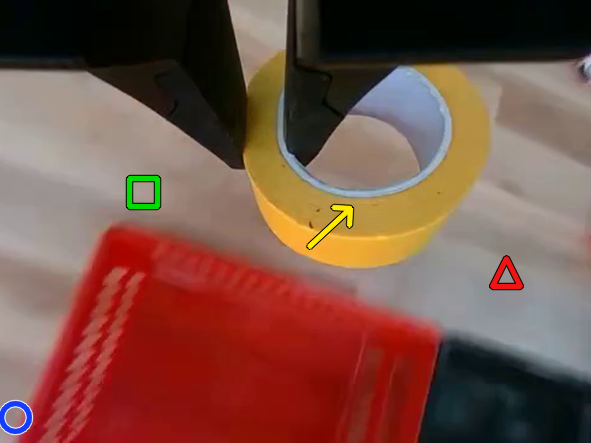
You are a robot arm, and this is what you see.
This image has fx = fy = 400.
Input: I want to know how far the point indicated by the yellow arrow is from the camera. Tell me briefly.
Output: It's about 0.089m away.
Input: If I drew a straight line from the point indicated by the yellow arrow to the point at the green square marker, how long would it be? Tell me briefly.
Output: Somewhere around 0.160m.
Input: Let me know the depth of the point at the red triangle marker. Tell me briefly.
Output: That's 0.259m.
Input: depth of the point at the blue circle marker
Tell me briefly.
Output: That's 0.190m.
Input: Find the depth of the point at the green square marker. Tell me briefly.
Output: Estimated at 0.217m.
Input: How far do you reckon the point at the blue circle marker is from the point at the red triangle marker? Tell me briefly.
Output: About 0.288m apart.
